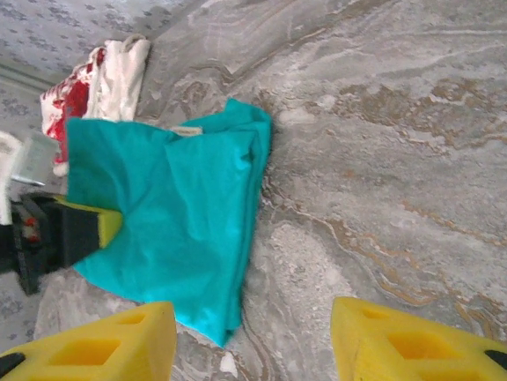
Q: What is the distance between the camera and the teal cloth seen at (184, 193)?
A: 32.9 cm
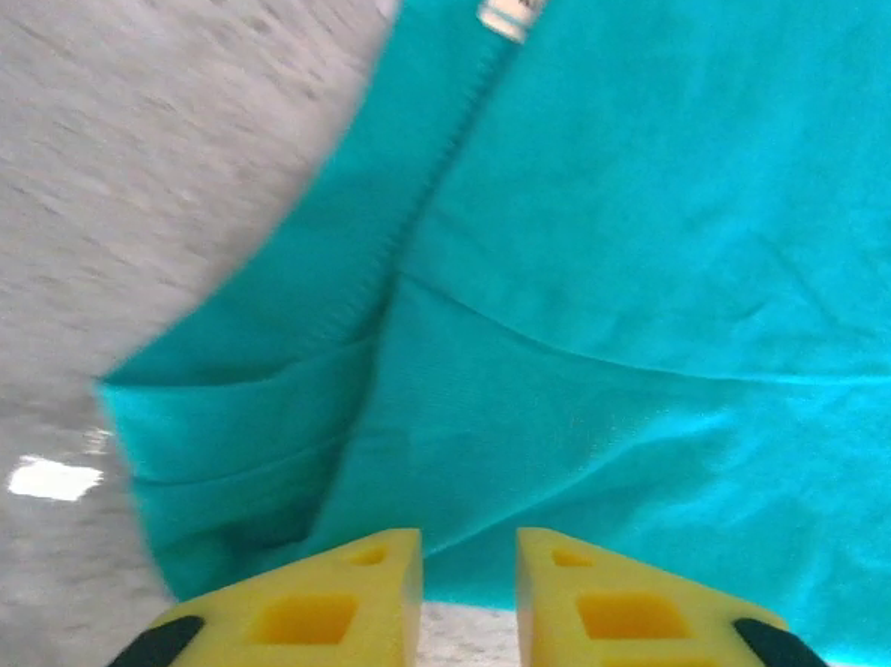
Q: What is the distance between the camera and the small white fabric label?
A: 10.4 cm
